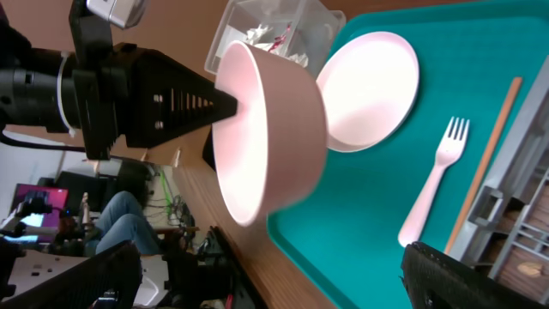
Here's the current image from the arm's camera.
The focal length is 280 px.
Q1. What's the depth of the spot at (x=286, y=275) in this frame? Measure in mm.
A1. 473 mm

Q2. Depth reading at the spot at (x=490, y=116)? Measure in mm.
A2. 293 mm

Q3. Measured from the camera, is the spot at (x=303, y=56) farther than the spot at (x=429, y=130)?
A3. yes

